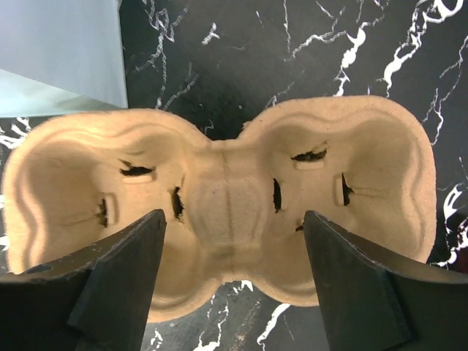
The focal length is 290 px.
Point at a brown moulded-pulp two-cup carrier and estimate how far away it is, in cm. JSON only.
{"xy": [348, 159], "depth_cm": 18.2}
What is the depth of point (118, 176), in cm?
17.2
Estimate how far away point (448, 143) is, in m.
0.220
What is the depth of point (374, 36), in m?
0.207
